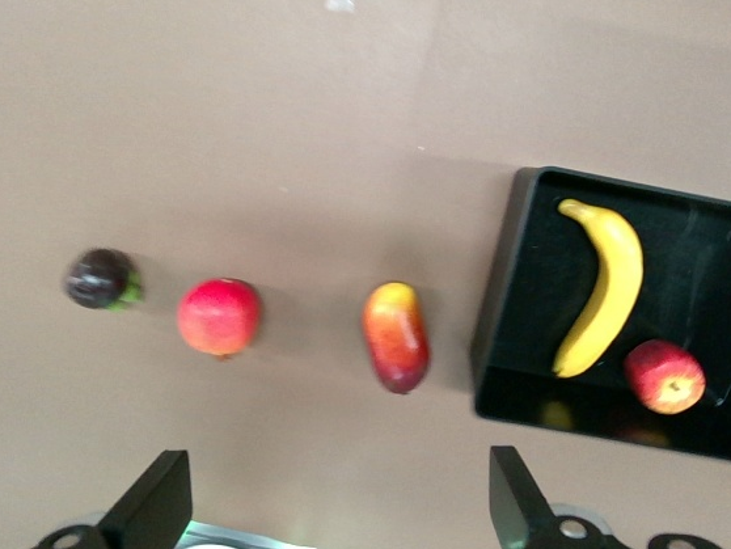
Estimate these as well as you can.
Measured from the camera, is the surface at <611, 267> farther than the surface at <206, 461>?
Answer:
no
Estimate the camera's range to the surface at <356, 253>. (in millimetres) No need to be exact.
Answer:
approximately 540 mm
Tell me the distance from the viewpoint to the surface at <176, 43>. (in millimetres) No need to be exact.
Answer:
approximately 483 mm
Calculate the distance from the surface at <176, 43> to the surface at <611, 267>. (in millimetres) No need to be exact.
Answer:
approximately 476 mm
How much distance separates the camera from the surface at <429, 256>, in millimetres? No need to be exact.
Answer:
approximately 538 mm
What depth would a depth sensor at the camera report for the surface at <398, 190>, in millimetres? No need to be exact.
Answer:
approximately 518 mm
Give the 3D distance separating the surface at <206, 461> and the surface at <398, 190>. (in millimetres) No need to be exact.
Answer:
approximately 408 mm
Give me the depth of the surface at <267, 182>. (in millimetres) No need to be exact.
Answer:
approximately 521 mm
